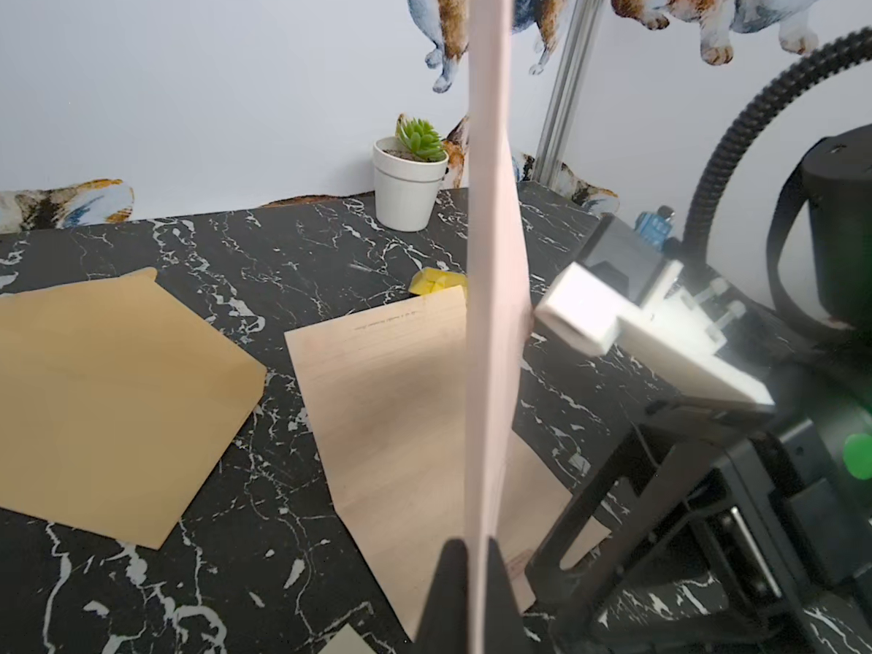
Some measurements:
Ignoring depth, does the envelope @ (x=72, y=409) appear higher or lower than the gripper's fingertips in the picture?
Higher.
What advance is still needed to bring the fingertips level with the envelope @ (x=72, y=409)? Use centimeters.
18 centimeters.
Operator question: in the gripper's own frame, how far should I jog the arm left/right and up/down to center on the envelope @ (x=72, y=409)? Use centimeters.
Left by 25 centimeters, down by 11 centimeters.
